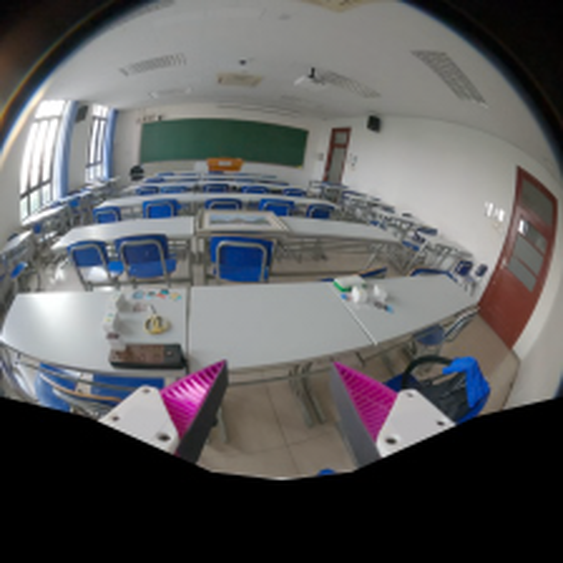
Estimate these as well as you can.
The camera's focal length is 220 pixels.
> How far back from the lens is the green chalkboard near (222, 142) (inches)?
230.7 in
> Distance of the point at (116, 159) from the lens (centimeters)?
464.2 cm
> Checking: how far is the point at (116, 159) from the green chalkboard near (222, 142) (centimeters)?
367.5 cm
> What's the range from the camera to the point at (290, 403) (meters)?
1.201 m
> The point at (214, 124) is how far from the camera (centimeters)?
540.5 cm
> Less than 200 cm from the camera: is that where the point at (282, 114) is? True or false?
False
